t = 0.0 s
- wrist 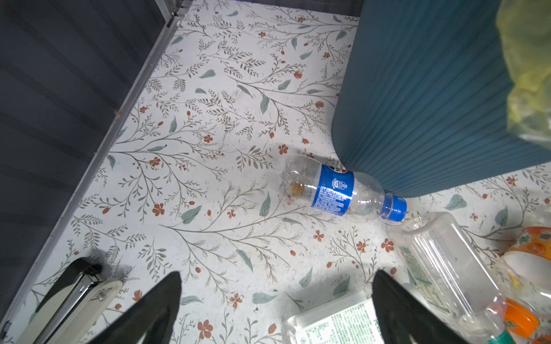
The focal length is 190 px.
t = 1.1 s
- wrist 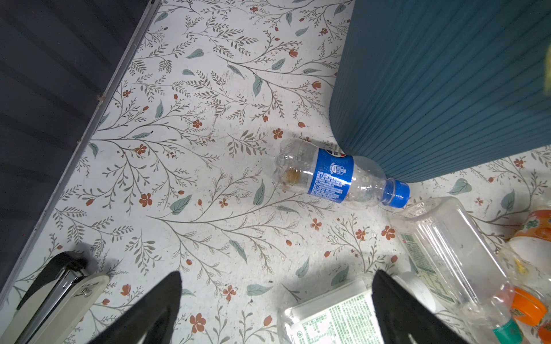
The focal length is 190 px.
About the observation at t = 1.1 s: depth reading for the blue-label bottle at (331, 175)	8.4 inches
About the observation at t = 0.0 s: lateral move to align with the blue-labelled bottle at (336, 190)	right by 3.0 inches
